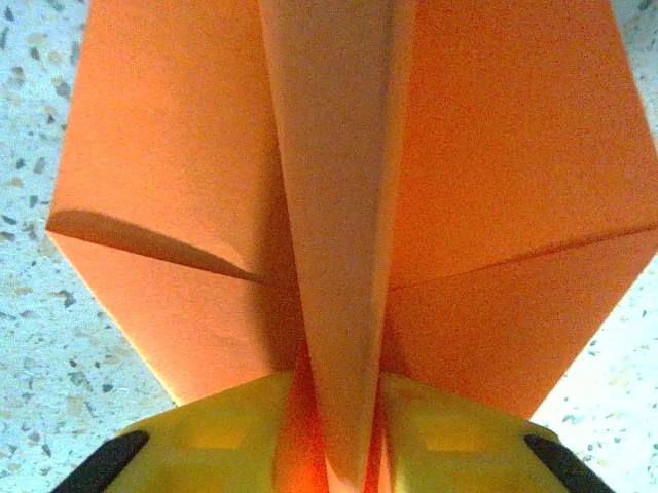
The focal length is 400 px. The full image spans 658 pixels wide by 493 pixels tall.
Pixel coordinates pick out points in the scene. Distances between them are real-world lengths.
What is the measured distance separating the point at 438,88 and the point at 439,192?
2.0 cm

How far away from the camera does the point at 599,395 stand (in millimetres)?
109

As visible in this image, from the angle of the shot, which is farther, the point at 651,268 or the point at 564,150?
the point at 651,268

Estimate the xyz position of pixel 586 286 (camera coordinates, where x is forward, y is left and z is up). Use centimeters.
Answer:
(8.5, -5.5, -0.9)

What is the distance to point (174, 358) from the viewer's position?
0.09m

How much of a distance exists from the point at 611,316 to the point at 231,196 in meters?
0.10

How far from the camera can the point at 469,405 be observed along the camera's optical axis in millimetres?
72

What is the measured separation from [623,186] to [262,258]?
75 mm

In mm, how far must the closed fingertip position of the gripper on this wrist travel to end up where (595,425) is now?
77

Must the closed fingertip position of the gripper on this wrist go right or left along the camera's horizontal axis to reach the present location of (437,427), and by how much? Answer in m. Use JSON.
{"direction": "right", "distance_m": 0.018}

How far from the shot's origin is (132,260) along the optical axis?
8.1 cm

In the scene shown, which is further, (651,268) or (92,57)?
(651,268)

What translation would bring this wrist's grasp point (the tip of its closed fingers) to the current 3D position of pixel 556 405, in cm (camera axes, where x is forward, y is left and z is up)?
(1.4, -6.0, -0.9)

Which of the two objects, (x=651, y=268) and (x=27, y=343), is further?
(x=651, y=268)

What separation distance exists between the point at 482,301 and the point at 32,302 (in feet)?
0.30

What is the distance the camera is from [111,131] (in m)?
0.08

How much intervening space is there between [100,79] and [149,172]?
0.02 m

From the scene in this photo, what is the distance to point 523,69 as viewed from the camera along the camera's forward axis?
78 mm

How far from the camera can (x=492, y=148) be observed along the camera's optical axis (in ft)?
0.26

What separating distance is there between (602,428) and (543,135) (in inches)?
3.41

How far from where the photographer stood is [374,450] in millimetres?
83

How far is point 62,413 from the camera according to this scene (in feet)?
0.28

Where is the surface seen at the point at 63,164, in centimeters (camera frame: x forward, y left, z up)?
(7.5, 5.1, 1.5)

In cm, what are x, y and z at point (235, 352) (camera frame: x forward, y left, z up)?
(8.5, 2.0, -2.3)

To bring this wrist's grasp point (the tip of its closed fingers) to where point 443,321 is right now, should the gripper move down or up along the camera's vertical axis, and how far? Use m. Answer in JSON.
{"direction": "up", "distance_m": 0.018}
